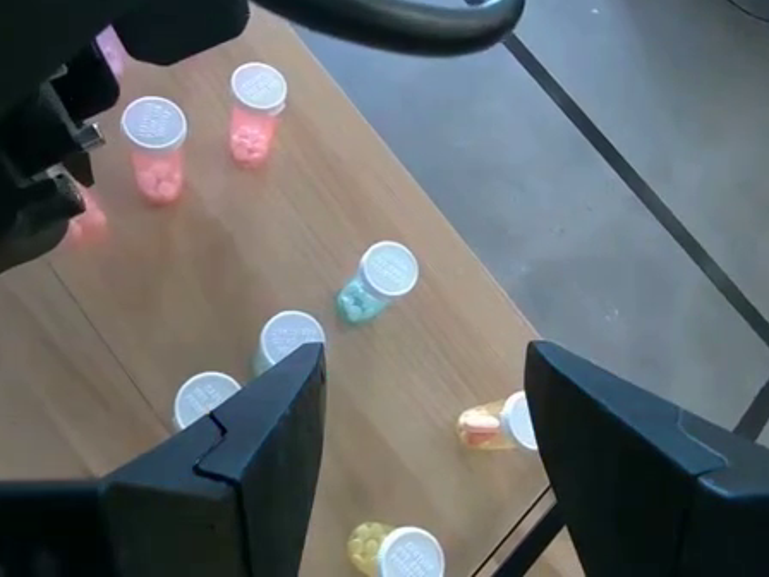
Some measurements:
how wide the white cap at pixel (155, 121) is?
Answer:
2.7 cm
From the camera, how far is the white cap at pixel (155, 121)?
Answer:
24.3 cm
